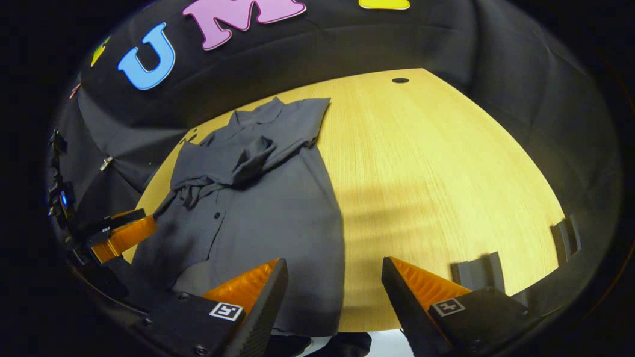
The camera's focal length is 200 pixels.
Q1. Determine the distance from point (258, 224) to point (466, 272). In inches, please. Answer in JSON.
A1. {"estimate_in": 11.1}

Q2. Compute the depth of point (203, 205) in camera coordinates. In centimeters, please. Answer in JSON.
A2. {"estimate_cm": 35.1}

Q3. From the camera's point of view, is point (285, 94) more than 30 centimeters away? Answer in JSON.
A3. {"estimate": true}

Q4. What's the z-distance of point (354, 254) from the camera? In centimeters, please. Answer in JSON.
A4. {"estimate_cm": 20.8}

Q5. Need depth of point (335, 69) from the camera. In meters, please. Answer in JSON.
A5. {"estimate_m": 0.577}

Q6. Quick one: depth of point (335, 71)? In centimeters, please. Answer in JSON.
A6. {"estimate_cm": 58.4}

